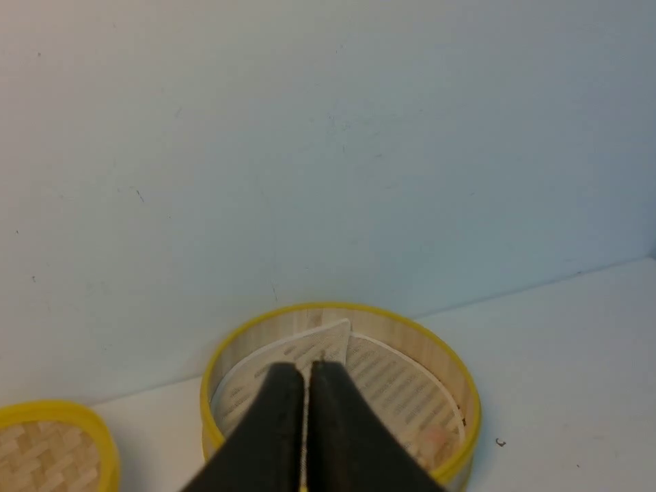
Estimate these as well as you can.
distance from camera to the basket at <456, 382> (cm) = 61.8
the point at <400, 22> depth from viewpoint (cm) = 55.6
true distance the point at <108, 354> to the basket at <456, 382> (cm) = 34.6
